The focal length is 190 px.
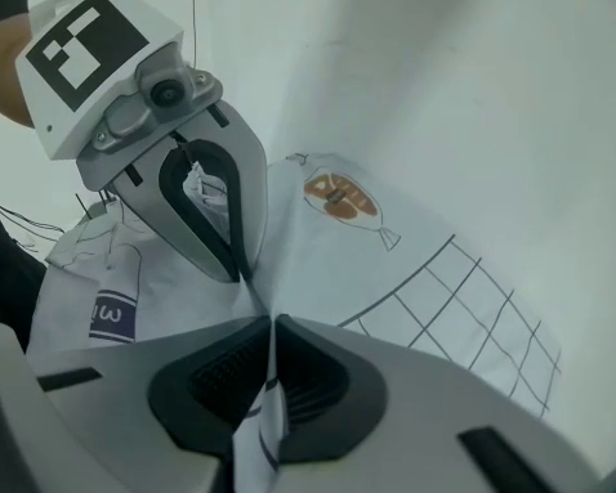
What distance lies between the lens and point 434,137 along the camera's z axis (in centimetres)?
24.7

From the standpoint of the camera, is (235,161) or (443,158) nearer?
(235,161)

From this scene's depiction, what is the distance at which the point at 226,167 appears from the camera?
11.1 cm

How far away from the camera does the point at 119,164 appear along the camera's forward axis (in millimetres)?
80

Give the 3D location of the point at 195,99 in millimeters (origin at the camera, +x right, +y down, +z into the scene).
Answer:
(-68, -91, 88)

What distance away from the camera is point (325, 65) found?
31.0 cm

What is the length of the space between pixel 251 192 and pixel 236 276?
0.055m

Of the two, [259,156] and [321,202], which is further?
[321,202]

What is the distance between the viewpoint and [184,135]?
0.095m

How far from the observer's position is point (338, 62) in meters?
0.288

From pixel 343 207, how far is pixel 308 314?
0.566 feet

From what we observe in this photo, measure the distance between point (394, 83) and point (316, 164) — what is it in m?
0.209

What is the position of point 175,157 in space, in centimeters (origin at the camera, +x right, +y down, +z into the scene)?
(-8.4, -5.6, 9.9)

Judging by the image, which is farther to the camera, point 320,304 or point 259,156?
point 320,304

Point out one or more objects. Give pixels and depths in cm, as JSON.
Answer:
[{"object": "cloth", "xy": [433, 282], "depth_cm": 23.4}]

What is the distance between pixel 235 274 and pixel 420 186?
325mm

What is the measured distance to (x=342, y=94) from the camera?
1.067 ft

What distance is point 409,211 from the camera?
1.053 feet
